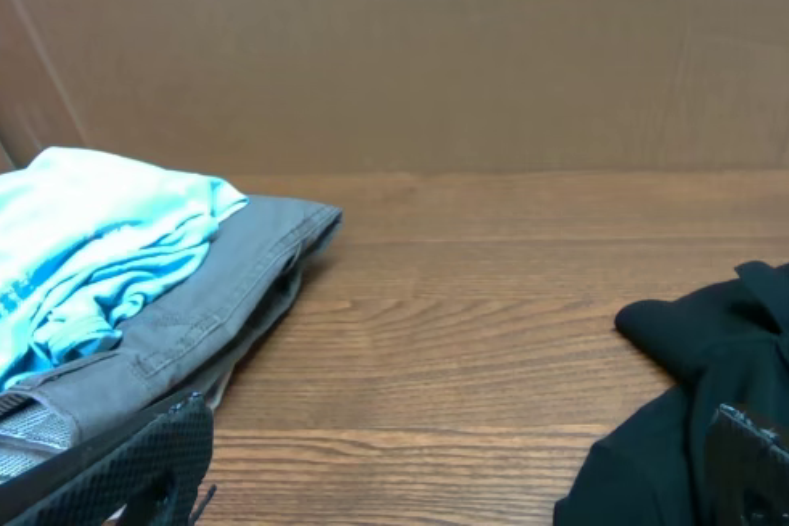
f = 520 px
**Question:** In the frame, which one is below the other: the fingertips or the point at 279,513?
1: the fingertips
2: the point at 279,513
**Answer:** 2

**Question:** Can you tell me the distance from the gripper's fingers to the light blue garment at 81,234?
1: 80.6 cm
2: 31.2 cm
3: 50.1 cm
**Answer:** 2

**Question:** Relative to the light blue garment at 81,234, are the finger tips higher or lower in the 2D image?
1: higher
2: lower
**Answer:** 2

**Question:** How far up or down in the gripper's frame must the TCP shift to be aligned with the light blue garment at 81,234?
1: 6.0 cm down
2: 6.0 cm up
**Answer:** 1

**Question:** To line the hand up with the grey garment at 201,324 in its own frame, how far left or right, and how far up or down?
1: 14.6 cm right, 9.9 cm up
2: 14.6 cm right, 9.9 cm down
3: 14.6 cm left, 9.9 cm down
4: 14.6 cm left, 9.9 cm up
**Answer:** 3

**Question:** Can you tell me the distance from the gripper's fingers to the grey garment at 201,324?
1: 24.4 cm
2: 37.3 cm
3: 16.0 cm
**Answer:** 1

